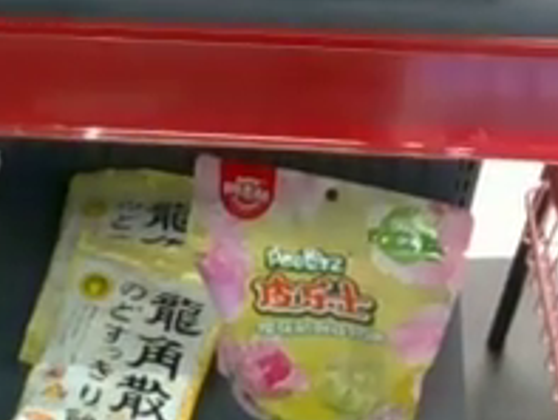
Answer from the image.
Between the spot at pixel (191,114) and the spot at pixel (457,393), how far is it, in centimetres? Roughly 43.6 centimetres.
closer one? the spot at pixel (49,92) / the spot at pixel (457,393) The spot at pixel (49,92), I think.
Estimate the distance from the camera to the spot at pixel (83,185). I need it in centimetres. It's 79.6 centimetres away.
